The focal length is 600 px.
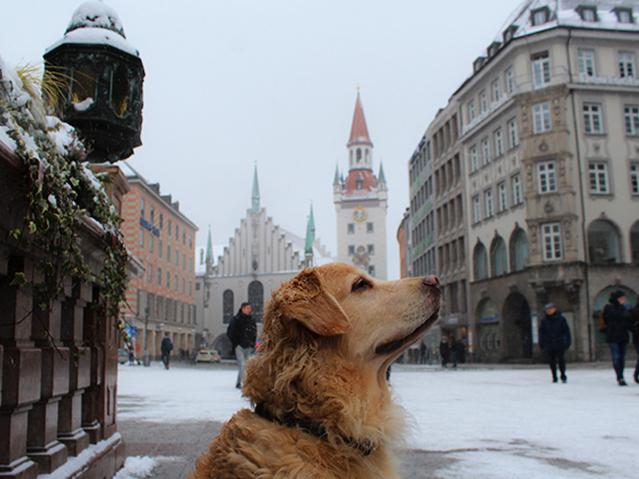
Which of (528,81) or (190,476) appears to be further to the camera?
(528,81)

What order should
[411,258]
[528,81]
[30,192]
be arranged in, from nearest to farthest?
1. [30,192]
2. [528,81]
3. [411,258]

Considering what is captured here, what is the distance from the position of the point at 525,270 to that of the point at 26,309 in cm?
3190

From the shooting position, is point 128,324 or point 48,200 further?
point 128,324

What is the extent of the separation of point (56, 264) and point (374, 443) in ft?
5.14

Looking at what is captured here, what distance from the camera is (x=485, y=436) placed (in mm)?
6046

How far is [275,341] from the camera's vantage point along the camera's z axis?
260cm

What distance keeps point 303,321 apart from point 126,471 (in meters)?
2.57

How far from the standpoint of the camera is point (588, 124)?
32539 millimetres

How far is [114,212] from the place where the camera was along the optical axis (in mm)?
3875

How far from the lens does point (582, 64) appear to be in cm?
3323

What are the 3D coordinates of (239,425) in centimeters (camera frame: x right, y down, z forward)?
(-32, 74, 241)

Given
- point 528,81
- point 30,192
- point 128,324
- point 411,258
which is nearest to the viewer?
point 30,192

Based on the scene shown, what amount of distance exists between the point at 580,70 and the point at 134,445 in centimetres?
3381

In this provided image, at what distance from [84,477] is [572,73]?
34.6 metres

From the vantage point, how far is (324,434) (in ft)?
7.80

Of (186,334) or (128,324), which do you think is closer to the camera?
(128,324)

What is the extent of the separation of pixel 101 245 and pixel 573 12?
121 ft

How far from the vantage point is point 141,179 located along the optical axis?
50088 mm

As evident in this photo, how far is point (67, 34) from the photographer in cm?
425

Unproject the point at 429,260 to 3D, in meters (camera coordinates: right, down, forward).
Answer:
(9.18, 1.73, 50.16)

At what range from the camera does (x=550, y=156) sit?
3193cm

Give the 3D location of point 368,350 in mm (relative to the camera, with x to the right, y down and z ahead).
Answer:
(225, 509, 2757)
